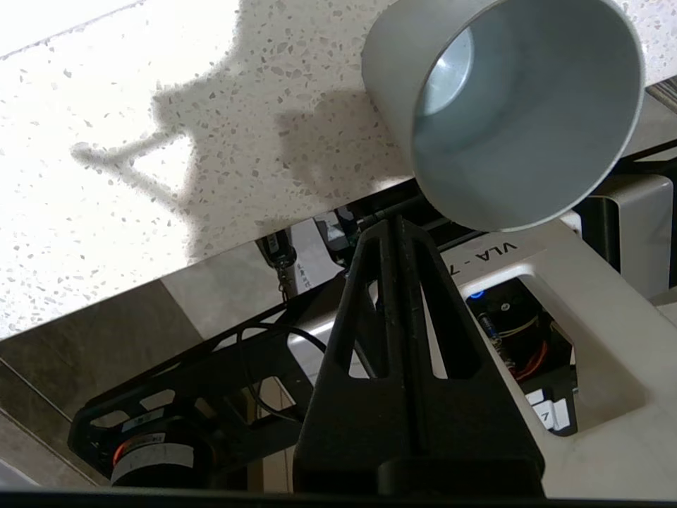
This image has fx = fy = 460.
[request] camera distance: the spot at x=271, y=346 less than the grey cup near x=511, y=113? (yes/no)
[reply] No.
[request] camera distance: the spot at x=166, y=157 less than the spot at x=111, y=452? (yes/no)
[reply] Yes.
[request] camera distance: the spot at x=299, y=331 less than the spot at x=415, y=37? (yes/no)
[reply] No.
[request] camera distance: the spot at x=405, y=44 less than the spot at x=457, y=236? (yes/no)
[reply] Yes.
